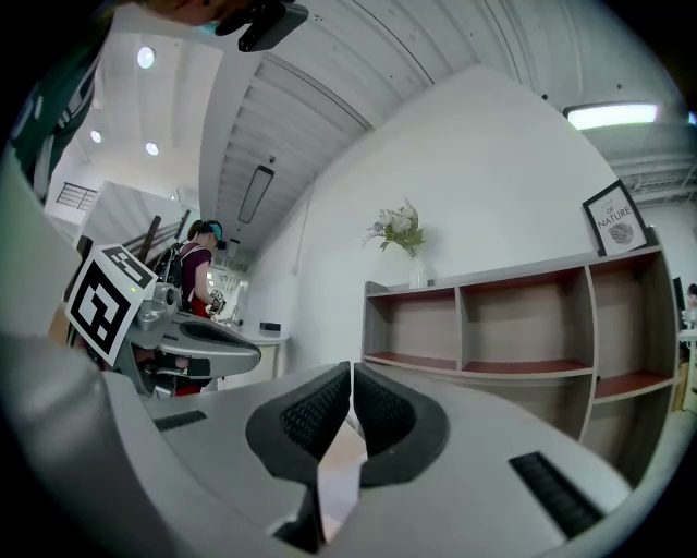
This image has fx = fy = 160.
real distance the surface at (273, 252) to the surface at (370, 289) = 224 centimeters.
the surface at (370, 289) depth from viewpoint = 62 centimeters.
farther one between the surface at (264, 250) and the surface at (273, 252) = The surface at (264, 250).
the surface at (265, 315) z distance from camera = 201 centimeters.
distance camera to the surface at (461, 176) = 54 centimeters.
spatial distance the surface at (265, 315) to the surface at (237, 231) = 230 centimeters.
